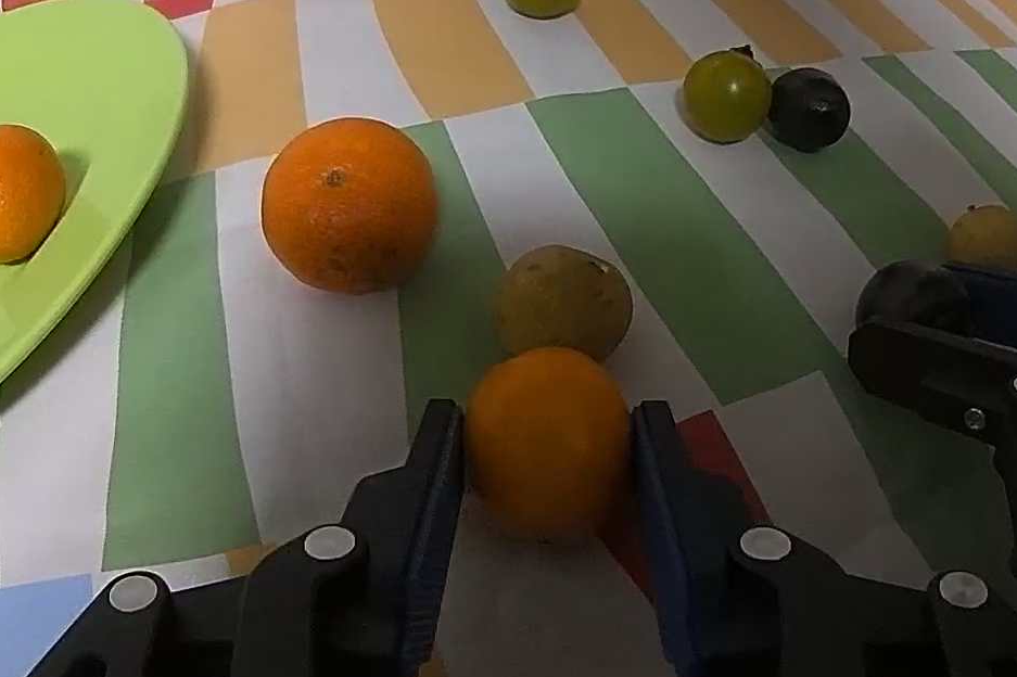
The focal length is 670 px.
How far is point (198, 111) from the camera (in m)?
0.198
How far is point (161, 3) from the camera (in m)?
0.240
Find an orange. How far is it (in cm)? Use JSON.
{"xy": [351, 201], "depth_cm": 13.6}
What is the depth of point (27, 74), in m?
0.197
